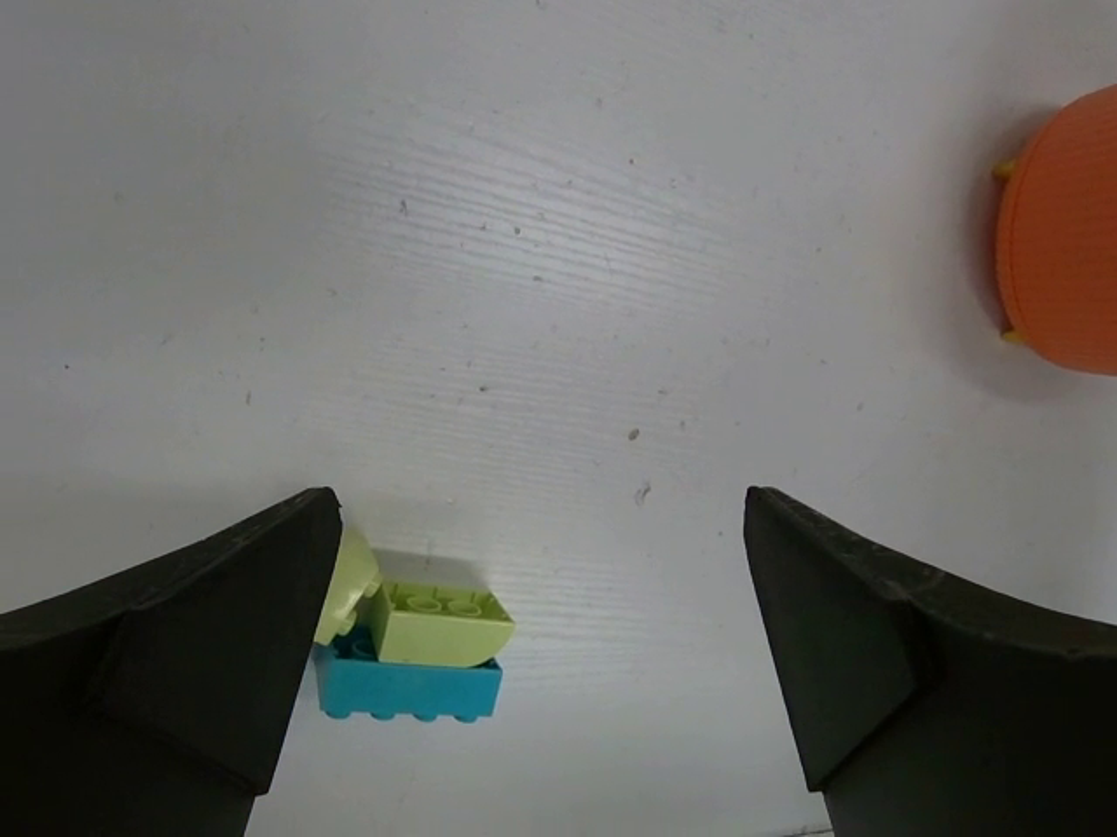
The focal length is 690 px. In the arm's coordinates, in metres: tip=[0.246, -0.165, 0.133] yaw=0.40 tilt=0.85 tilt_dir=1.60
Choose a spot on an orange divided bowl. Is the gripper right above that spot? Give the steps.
Orange divided bowl: pixel (1056, 227)
Where the gripper would land: (425, 437)
Gap right in the image ~ 0.279 m
Gap up in the image ~ 0.088 m
Image right, in the arm's axes = (cos(yaw), sin(yaw)) = (cos(0.40), sin(0.40)) = (0.921, 0.389)
Image up, in the arm's axes = (-sin(yaw), cos(yaw)) = (-0.389, 0.921)
Move = gap right * image right + gap up * image up = 0.279 * (0.921, 0.389) + 0.088 * (-0.389, 0.921) = (0.223, 0.190) m
Goal = tip + move = (0.246, -0.165) + (0.223, 0.190) = (0.469, 0.025) m
Length of the move = sqrt(0.223**2 + 0.190**2) = 0.293 m
Lined up (within 0.02 m)? 0.293 >= 0.02, so no
